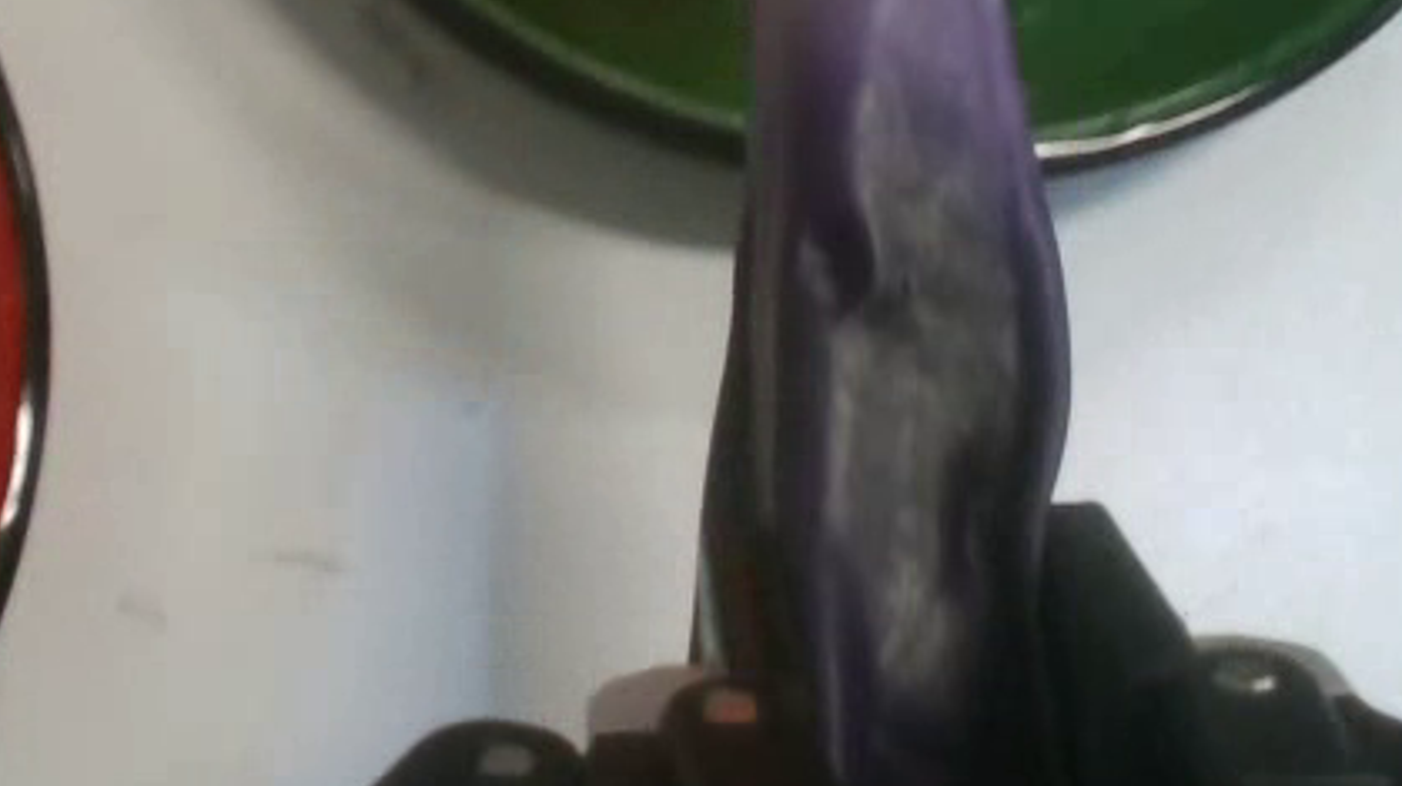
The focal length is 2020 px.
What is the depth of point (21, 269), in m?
0.28
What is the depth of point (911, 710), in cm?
15.9
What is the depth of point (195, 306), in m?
0.31
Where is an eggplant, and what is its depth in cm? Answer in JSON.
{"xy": [895, 379], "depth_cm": 16.5}
